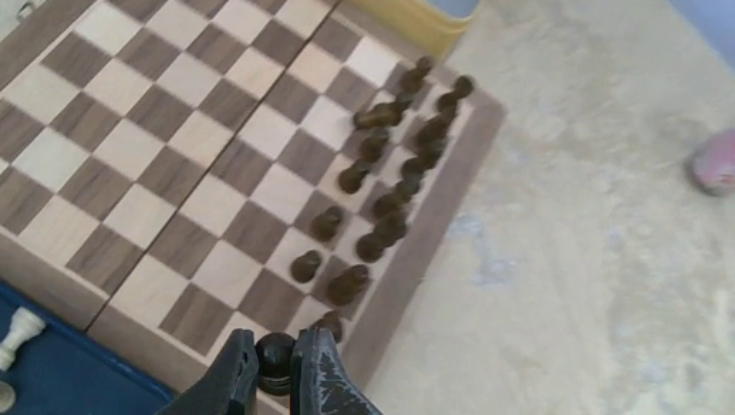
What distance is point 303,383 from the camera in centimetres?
10.6

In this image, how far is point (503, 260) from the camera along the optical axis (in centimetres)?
43.4

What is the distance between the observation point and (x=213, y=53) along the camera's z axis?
1.279ft

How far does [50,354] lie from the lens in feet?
1.02

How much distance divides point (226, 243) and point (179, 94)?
10.0cm

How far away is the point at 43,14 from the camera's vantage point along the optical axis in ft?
1.19

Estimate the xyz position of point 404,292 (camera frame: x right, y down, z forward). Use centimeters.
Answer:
(2.1, 5.1, 37.1)

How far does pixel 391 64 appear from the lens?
1.426ft

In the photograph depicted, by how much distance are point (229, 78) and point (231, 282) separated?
133mm

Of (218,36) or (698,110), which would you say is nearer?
(218,36)

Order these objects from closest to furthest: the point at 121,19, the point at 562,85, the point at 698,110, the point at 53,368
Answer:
the point at 53,368
the point at 121,19
the point at 562,85
the point at 698,110

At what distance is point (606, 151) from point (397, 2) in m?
0.21

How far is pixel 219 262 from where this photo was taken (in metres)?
0.34

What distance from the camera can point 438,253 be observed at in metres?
0.42

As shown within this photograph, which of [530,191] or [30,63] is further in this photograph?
[530,191]

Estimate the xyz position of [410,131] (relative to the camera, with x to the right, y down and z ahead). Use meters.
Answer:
(0.027, -0.051, 0.418)

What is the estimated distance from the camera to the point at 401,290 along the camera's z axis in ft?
1.22

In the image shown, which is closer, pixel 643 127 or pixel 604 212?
pixel 604 212

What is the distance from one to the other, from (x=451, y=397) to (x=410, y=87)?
0.21m

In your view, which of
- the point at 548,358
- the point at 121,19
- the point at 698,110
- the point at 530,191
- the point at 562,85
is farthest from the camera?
the point at 698,110

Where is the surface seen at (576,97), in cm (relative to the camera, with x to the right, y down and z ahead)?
(17.0, -8.9, 51.9)

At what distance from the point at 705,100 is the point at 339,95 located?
1.181 ft

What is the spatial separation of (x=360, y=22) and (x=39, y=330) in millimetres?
290
